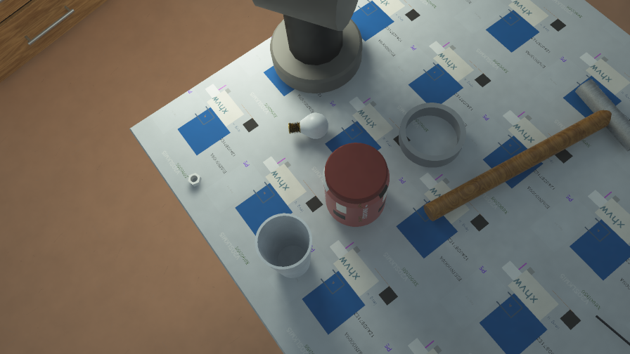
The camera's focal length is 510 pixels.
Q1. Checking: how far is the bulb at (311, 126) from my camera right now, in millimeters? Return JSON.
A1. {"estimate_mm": 716}

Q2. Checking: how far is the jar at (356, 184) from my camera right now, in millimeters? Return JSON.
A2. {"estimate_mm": 604}

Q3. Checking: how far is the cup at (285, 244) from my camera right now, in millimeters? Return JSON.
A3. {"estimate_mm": 676}

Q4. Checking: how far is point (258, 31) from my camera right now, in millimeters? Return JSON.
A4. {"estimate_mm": 1599}

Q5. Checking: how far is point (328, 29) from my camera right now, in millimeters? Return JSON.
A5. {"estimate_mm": 686}

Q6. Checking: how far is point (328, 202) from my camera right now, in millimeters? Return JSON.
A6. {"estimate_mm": 661}

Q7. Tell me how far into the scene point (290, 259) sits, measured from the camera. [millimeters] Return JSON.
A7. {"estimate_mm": 677}

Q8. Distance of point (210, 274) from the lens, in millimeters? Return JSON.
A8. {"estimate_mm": 1318}

